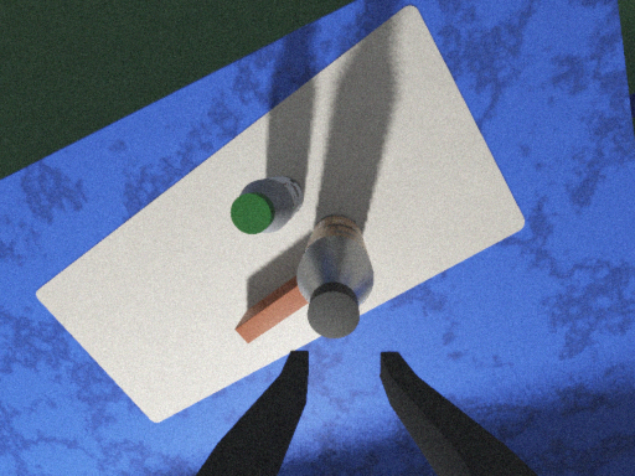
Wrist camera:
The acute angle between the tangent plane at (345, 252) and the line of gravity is 25 degrees.
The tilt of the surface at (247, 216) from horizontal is 0 degrees.
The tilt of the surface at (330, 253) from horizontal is 65 degrees.
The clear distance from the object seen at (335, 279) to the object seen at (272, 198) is 1.0 in.
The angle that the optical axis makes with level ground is 75 degrees.
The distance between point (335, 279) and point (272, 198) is 3.3 in.
